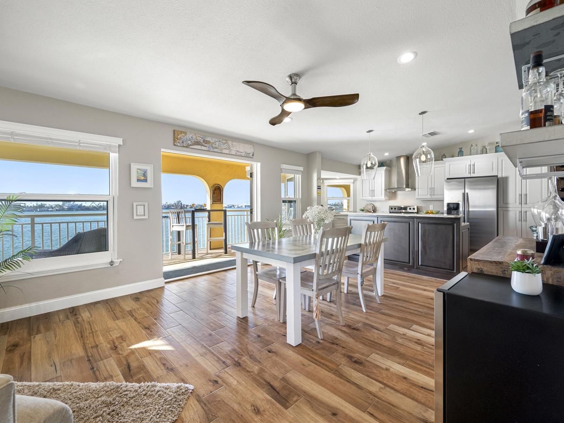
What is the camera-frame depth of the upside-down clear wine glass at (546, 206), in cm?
122.8
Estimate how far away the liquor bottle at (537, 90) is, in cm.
71.9
